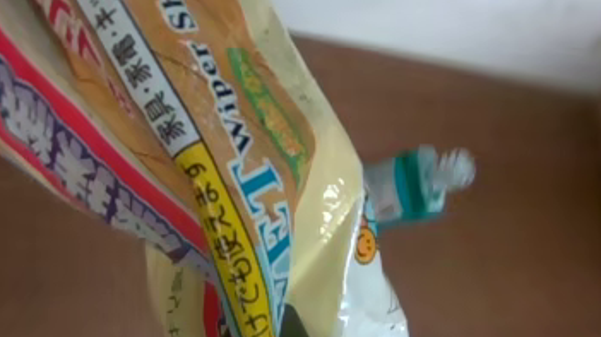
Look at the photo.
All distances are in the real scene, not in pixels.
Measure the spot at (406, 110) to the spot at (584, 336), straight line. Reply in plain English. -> The spot at (584, 336) lies at a distance from the spot at (406, 110) of about 44 cm.
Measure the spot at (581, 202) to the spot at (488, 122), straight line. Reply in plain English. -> The spot at (488, 122) lies at a distance from the spot at (581, 202) of about 23 cm.
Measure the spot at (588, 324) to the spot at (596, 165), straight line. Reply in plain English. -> The spot at (596, 165) lies at a distance from the spot at (588, 324) of about 30 cm.
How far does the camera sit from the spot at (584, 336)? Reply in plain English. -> From the viewpoint of this photo, the spot at (584, 336) is 86 cm away.
